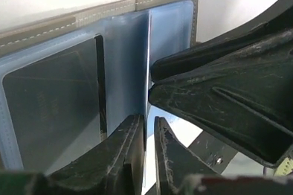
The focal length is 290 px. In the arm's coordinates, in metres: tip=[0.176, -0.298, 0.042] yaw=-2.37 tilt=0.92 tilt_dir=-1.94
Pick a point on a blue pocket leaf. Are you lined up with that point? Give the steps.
Blue pocket leaf: at (125, 55)
Going straight down, the gripper lands at: (111, 99)
Gap right in the picture ≈ 0.012 m
Gap up in the picture ≈ 0.023 m
Picture right, in the arm's axes = (cos(yaw), sin(yaw)) = (cos(-2.37), sin(-2.37)) = (-0.717, -0.697)
Picture up, in the arm's axes = (-sin(yaw), cos(yaw)) = (0.697, -0.717)
Move = gap right · picture right + gap up · picture up = 0.012 · (-0.717, -0.697) + 0.023 · (0.697, -0.717) = (0.007, -0.025) m
Goal = tip + move = (0.176, -0.298) + (0.007, -0.025) = (0.183, -0.323) m
Distance to move = √(0.007² + (-0.025)²) = 0.026 m
Lined up (within 0.02 m)? 0.026 ≥ 0.02, so no
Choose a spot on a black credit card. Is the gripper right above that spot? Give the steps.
Black credit card: at (53, 93)
Going straight down, the gripper lands at: (111, 99)
Gap right in the picture ≈ -0.033 m
Gap up in the picture ≈ 0.021 m
Picture right, in the arm's axes = (cos(yaw), sin(yaw)) = (cos(-2.37), sin(-2.37)) = (-0.717, -0.697)
Picture up, in the arm's axes = (-sin(yaw), cos(yaw)) = (0.697, -0.717)
Move = gap right · picture right + gap up · picture up = -0.033 · (-0.717, -0.697) + 0.021 · (0.697, -0.717) = (0.038, 0.008) m
Goal = tip + move = (0.176, -0.298) + (0.038, 0.008) = (0.214, -0.290) m
Distance to move = √(0.038² + 0.008²) = 0.039 m
Lined up (within 0.02 m)? 0.039 ≥ 0.02, so no
